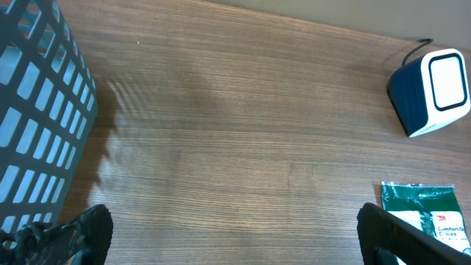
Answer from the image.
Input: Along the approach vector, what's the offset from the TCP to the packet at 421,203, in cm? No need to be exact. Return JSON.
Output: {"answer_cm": 21}
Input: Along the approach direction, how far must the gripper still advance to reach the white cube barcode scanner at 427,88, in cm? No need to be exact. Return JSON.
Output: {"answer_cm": 28}
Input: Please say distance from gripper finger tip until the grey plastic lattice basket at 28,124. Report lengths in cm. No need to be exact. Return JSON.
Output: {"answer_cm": 20}
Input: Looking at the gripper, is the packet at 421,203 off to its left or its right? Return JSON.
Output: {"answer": "right"}
